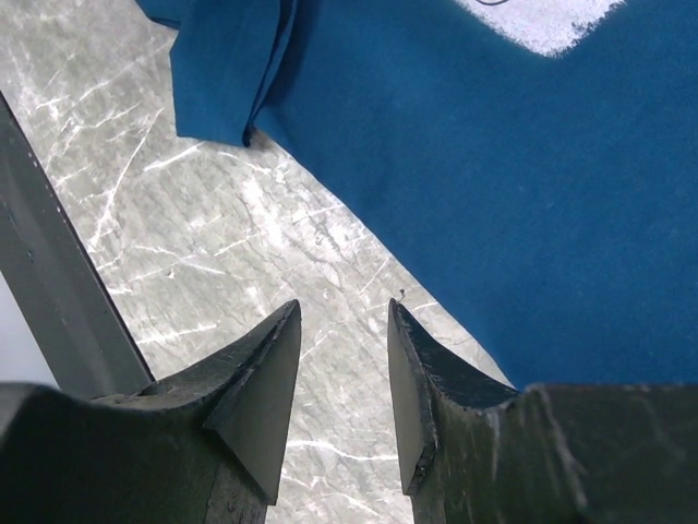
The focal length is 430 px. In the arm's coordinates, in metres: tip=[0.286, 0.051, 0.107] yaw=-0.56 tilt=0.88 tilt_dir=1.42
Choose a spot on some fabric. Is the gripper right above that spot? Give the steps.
Fabric: pixel (527, 179)
Going straight down, the gripper lands at: (424, 279)
Offset right in the image ~ 0.051 m
Offset up in the image ~ 0.052 m
Image right, in the arm's axes = (cos(yaw), sin(yaw)) = (cos(-0.56), sin(-0.56)) = (0.847, -0.531)
Image up, in the arm's axes = (-sin(yaw), cos(yaw)) = (0.531, 0.847)
Move = offset right * image right + offset up * image up = 0.051 * (0.847, -0.531) + 0.052 * (0.531, 0.847) = (0.071, 0.017) m
New position = tip + move = (0.286, 0.051) + (0.071, 0.017) = (0.357, 0.068) m
Length of the move = sqrt(0.071**2 + 0.017**2) = 0.073 m
Lined up (within 0.02 m)? 0.073 >= 0.02, so no
